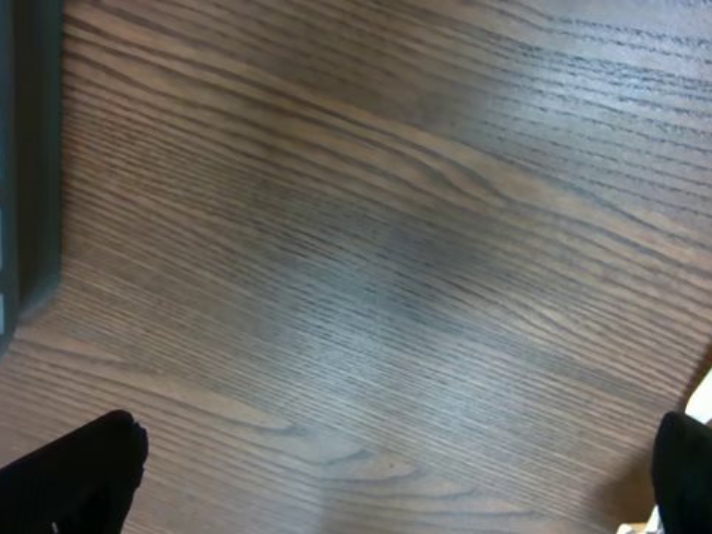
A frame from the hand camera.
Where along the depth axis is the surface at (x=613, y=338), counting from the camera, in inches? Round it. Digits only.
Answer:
8
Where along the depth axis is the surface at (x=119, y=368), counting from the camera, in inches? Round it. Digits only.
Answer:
10
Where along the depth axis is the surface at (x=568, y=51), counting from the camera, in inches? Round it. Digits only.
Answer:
6
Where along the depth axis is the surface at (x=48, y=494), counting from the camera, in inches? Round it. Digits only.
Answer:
3
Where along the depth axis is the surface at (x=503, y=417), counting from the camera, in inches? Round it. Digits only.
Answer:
9
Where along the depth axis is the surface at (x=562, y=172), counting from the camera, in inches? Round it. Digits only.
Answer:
7
